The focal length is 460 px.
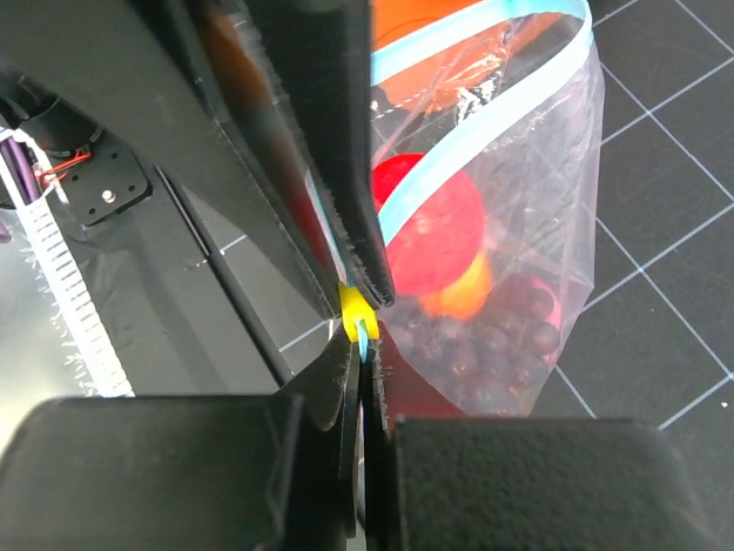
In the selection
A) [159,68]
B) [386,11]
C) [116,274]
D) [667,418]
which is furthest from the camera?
[116,274]

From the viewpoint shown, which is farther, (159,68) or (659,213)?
(659,213)

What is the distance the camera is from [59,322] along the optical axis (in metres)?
0.394

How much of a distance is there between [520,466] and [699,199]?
0.462 meters

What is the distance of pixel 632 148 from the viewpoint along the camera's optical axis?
0.408 metres

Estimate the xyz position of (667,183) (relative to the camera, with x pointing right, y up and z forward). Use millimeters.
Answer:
(264, 80, 397)

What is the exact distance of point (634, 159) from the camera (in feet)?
1.329

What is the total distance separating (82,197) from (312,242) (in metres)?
0.407

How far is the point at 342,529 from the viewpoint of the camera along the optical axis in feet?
0.251

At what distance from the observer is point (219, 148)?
0.247ft

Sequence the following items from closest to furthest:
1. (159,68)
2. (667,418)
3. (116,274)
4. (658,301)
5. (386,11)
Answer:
(159,68)
(386,11)
(667,418)
(658,301)
(116,274)

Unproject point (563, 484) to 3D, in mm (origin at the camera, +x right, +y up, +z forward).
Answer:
(13, -14, 31)

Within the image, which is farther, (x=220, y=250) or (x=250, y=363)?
(x=220, y=250)

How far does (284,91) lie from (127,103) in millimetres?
23

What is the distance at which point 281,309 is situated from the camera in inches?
15.34

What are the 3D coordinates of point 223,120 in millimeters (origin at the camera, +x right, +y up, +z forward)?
(-23, 24, 72)

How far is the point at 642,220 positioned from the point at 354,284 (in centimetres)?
37.2

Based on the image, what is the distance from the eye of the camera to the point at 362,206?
0.090 meters

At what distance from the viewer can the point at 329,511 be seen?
0.064m

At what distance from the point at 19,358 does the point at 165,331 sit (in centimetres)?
12.7

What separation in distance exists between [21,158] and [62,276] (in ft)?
0.443

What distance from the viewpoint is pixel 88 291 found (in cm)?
39.9
